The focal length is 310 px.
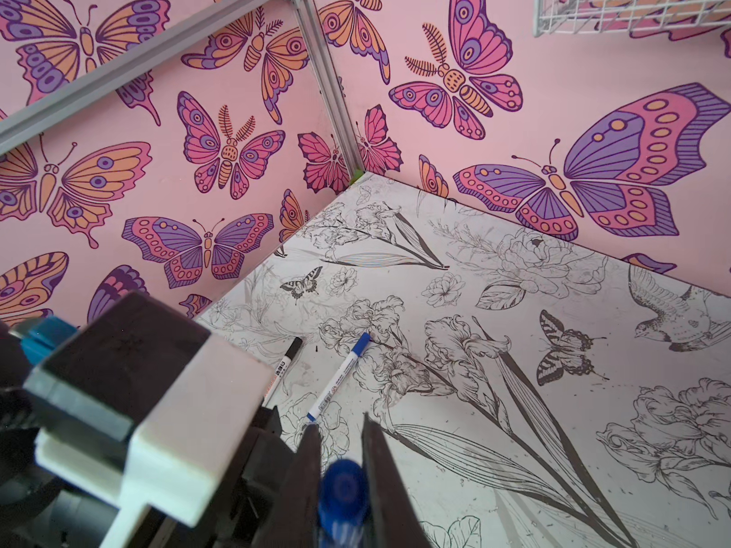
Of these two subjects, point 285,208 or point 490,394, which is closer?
point 490,394

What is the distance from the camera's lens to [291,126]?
66.3 centimetres

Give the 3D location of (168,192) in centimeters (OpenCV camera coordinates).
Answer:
(-37.8, -14.6, 55.3)

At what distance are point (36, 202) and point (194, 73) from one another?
321 millimetres

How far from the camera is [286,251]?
0.663 meters

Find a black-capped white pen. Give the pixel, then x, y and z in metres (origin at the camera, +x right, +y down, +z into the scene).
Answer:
[289, 355], at (-0.124, 0.120, 0.484)

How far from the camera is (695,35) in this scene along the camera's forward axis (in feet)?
0.947

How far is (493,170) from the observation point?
522mm

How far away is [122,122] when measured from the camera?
0.470 m

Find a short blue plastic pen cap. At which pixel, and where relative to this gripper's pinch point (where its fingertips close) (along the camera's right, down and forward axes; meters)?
(341, 489), offset (0.003, 0.003, -0.016)

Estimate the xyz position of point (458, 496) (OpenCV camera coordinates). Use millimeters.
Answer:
(93, 215, 334)

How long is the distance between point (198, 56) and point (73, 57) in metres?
0.175

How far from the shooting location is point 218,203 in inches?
24.51

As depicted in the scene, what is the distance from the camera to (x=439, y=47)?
0.456m

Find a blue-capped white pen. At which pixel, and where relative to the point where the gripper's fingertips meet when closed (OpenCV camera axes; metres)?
(339, 375), offset (-0.030, 0.085, 0.342)

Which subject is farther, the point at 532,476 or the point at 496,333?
the point at 496,333

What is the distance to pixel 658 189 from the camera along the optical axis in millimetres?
379

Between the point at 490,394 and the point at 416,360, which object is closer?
the point at 490,394

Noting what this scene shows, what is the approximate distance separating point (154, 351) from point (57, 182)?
1.965ft

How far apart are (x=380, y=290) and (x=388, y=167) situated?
1.092ft
